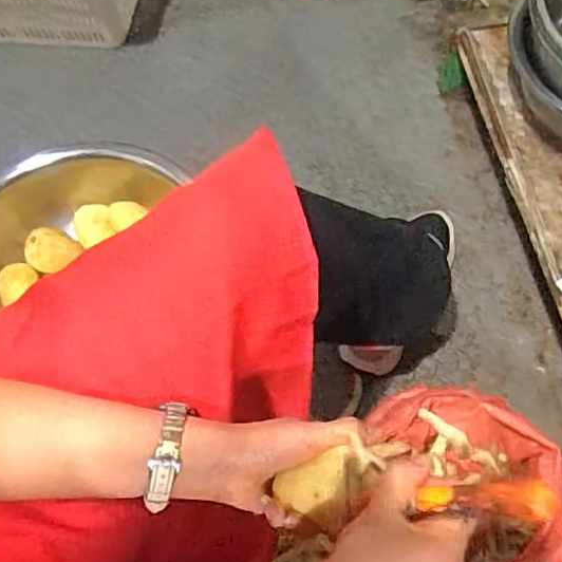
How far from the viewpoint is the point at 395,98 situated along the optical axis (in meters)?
1.078

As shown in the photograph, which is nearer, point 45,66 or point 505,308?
point 505,308

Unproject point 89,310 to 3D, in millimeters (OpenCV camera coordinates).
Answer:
(-127, 20, 430)

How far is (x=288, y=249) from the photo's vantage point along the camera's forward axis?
0.420 meters

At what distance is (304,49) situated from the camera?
1.113 metres

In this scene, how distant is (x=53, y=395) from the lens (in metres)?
0.417

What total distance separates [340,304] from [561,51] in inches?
17.36

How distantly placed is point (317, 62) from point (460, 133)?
284mm

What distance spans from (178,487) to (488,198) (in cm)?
73.3

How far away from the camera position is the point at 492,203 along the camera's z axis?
3.166 feet

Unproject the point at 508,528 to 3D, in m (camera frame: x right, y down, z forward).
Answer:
(0.275, 0.297, 0.726)

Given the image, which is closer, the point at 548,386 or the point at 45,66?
the point at 548,386

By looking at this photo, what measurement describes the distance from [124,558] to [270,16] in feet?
3.216

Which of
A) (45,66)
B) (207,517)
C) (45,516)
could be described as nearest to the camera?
(45,516)

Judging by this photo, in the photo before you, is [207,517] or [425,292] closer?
[207,517]

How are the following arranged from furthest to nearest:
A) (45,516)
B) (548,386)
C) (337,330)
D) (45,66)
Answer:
(45,66), (548,386), (337,330), (45,516)

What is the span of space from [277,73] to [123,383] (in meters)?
0.792

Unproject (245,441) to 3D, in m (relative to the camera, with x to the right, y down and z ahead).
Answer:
(-0.022, 0.109, 0.427)

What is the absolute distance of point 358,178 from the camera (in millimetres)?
999

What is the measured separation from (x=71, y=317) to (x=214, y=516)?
8.22 inches

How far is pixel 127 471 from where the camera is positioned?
41.3 centimetres

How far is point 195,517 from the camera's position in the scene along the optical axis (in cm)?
51.0

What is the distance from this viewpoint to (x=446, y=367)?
859 millimetres
